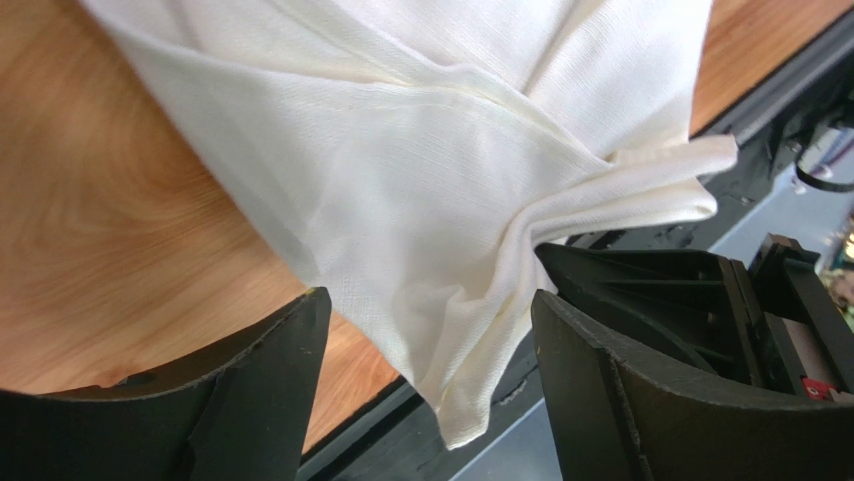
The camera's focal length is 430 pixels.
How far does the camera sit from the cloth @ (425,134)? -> 163 millimetres.
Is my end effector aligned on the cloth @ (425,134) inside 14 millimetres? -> No.
